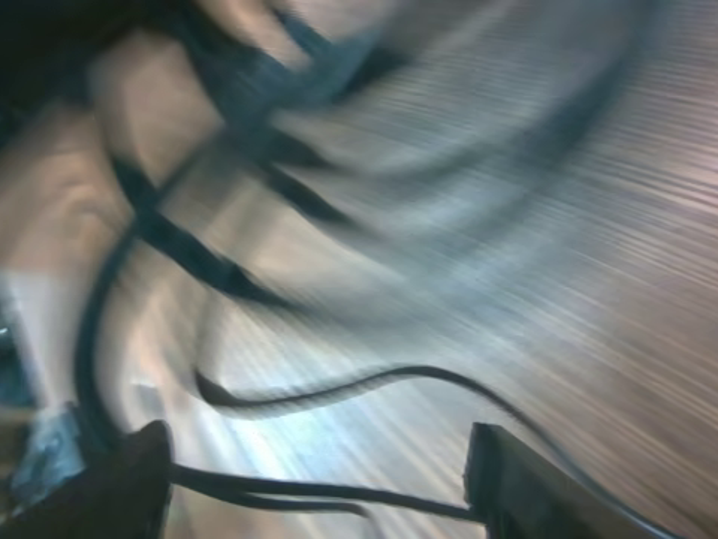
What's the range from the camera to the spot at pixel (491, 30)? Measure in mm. 256 millimeters
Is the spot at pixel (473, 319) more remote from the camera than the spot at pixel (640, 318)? yes
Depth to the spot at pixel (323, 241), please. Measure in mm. 297 millimeters
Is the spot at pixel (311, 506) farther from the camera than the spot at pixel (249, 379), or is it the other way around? the spot at pixel (249, 379)
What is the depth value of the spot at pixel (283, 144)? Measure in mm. 342 millimeters
